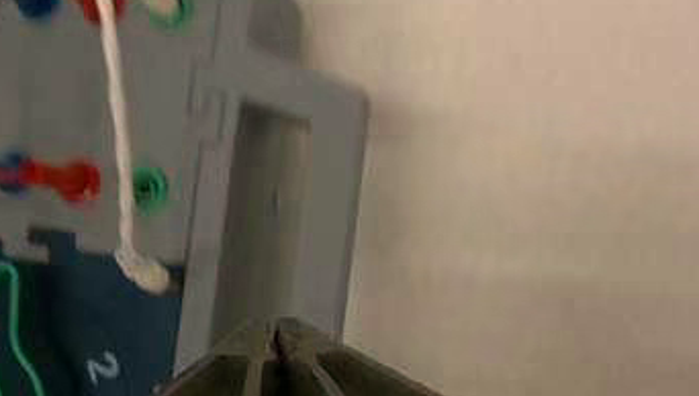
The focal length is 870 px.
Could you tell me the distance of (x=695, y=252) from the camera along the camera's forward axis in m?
0.322

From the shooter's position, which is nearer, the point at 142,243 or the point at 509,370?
the point at 142,243

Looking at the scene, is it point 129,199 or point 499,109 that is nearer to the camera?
point 129,199

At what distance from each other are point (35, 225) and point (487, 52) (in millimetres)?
178

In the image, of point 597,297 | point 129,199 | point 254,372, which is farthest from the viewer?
point 597,297

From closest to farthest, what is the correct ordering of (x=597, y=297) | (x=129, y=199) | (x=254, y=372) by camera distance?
1. (x=254, y=372)
2. (x=129, y=199)
3. (x=597, y=297)

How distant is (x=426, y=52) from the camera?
34.1 cm

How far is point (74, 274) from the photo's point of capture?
0.263 metres

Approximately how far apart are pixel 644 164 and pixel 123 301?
0.190m

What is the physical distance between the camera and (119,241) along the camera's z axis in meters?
0.261

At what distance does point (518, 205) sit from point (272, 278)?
104 mm

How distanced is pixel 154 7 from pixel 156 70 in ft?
0.063

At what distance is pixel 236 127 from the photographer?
0.260 m

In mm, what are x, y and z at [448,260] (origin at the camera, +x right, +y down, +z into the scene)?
(35, 23, 333)

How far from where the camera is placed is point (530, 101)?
334 millimetres

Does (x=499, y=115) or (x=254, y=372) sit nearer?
(x=254, y=372)

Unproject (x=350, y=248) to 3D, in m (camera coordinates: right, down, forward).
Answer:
(-0.001, 0.015, 0.256)

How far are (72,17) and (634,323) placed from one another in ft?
0.722

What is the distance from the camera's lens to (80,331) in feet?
0.858

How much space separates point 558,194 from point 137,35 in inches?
6.39

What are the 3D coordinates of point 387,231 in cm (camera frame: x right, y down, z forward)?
(1.3, 1.3, 33.7)

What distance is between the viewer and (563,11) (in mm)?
335

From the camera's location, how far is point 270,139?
0.893 feet
